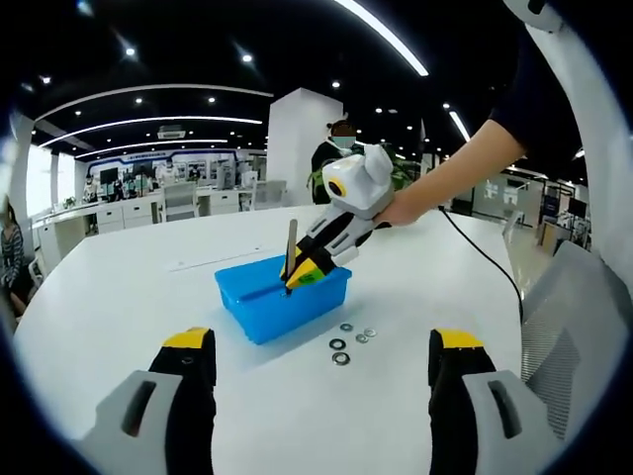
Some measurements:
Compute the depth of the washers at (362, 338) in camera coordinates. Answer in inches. 9.0in
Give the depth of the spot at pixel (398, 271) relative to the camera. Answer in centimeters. 42.1cm
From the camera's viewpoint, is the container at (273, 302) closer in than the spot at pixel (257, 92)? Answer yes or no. yes
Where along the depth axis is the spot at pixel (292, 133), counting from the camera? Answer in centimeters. 311.6cm
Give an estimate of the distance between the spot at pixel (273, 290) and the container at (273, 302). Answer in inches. 4.8in
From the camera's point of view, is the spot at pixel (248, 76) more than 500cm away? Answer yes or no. no
